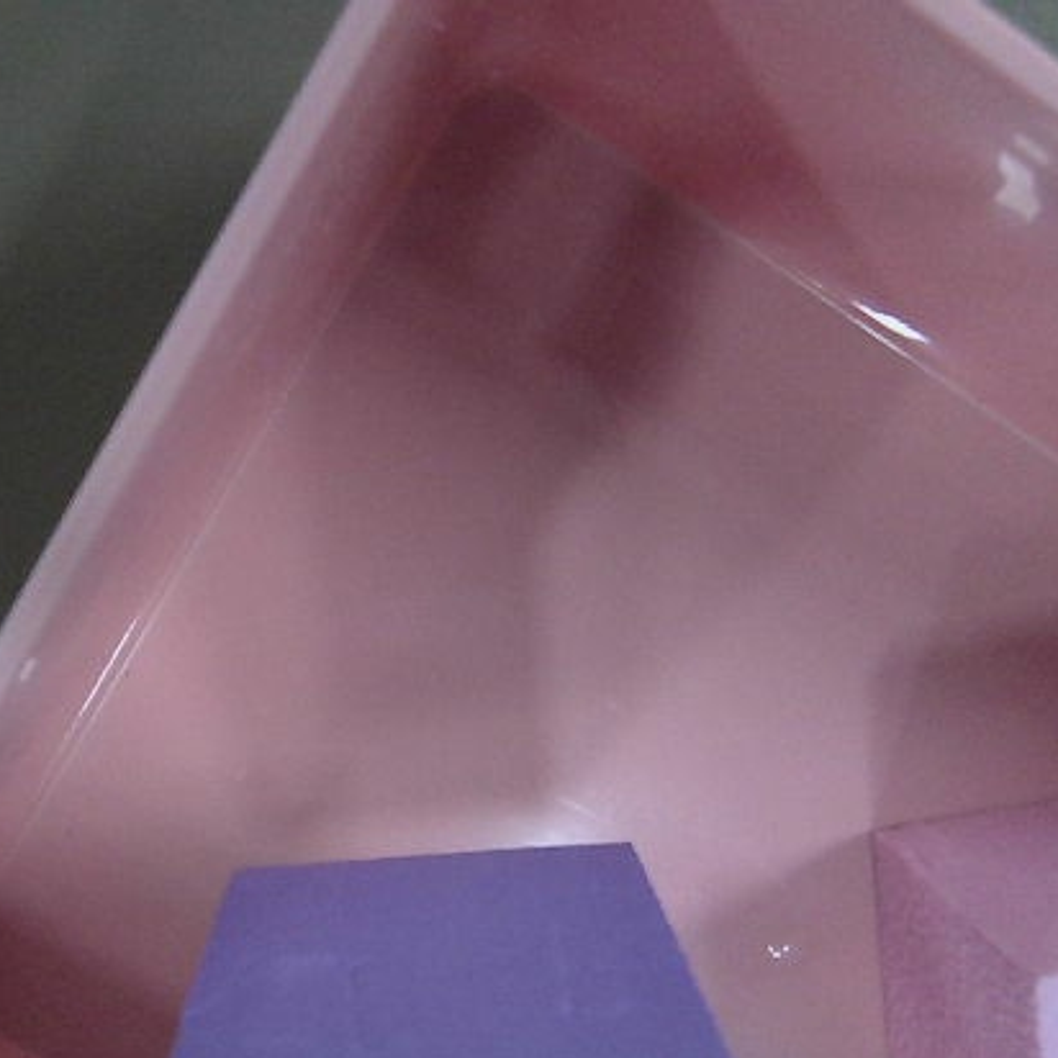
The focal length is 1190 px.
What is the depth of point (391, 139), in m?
0.189
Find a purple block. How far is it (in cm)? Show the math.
Location: (448, 1038)
Edge pixels: (178, 1038), (720, 1038)
Apparent size = 720 - 178 = 542 px
Actual size: about 5.6 cm
Distance = focal length * actual size / apparent size = 1190 * 5.6 / 542 = 12.3 cm
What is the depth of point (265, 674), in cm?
24.4
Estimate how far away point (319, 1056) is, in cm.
12.2
